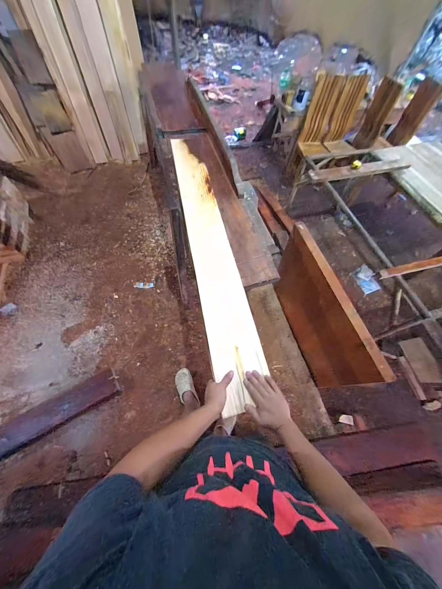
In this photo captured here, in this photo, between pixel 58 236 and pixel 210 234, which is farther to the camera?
pixel 58 236

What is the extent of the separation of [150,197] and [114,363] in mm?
1496

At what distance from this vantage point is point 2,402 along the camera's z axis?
1.13 m

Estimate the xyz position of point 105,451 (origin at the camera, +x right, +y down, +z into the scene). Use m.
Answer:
(-0.603, 0.822, 1.093)

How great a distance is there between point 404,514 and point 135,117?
128.68 inches

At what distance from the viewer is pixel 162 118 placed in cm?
132.3

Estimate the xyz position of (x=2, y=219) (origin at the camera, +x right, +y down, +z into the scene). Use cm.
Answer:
(-150.0, -51.4, 143.5)

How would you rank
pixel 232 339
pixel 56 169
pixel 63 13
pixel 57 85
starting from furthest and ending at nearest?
pixel 56 169, pixel 57 85, pixel 63 13, pixel 232 339

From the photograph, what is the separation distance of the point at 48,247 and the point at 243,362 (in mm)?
1797

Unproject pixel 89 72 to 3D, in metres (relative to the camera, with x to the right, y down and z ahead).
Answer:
(-1.052, -1.772, 1.668)

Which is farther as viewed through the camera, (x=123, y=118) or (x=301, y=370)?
(x=123, y=118)

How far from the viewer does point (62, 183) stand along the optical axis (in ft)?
6.38

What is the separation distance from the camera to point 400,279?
1.47 metres

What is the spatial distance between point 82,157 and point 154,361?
2.04m

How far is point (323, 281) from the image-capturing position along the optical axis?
0.95 metres

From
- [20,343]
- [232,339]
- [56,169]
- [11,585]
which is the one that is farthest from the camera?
[56,169]

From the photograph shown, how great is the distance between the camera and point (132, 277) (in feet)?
5.29

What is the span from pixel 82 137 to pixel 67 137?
0.392 ft

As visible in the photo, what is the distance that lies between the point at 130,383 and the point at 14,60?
2.59 meters

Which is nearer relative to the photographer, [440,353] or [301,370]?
[301,370]

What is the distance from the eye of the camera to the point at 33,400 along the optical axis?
1154mm

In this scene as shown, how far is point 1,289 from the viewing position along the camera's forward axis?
4.680 feet

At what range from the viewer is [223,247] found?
862 millimetres
